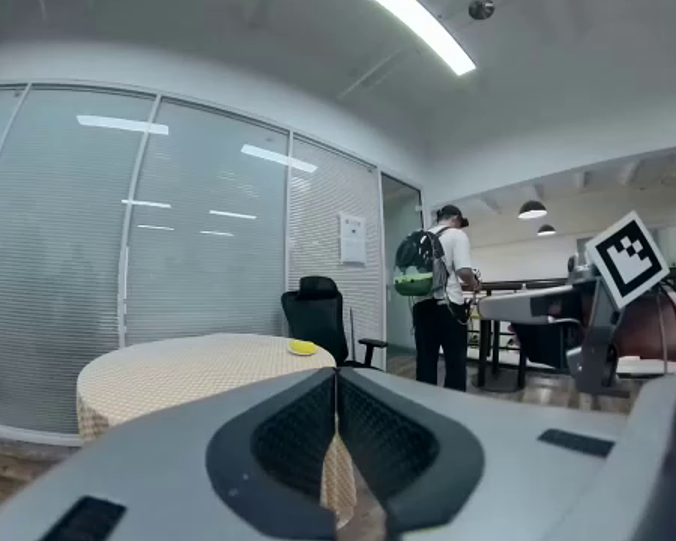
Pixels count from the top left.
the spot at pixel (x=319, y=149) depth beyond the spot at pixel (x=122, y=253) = 0.9 m.
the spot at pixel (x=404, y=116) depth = 2.8 m.
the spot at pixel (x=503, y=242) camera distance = 2.6 m.
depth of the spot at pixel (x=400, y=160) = 2.7 m.
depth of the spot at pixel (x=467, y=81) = 2.2 m.
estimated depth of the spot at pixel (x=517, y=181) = 2.1 m.
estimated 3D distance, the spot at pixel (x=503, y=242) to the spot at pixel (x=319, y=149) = 2.6 m.
